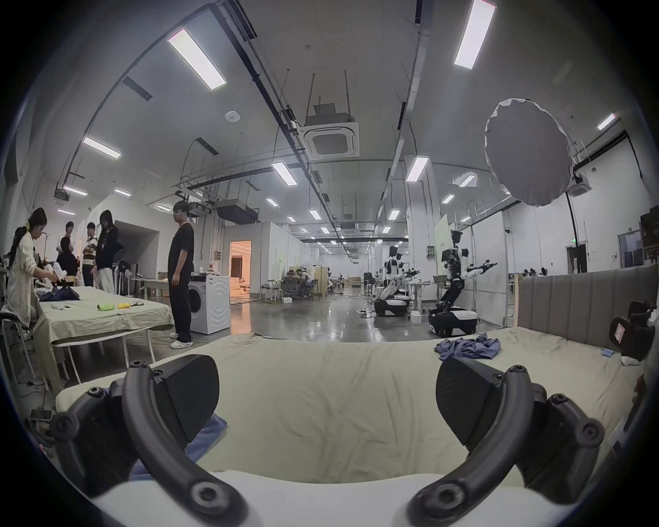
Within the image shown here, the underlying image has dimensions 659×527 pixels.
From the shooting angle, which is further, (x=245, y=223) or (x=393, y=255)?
(x=245, y=223)

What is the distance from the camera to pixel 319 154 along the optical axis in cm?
350.4

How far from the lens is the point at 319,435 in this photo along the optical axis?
32.9cm

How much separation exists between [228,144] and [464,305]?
314.17 inches

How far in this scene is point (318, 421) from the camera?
384mm

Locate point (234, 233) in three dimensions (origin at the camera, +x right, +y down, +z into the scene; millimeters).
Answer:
(-3938, -1274, 7440)

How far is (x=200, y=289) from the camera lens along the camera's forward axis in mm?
2305

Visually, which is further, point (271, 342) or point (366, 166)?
point (366, 166)

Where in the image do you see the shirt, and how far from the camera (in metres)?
(467,348), 0.694 metres

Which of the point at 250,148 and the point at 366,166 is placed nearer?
the point at 250,148

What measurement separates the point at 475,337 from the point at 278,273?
7.210m

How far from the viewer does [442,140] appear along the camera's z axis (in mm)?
4737

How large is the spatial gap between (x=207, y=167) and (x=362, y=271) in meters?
7.554

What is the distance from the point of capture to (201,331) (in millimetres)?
2264

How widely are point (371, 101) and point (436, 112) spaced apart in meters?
1.797

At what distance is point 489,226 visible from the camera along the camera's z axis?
2.451 metres

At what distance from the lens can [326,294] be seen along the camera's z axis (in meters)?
7.671

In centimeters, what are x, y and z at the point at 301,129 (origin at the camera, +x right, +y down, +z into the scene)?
(-46.6, -229.9, 277.8)
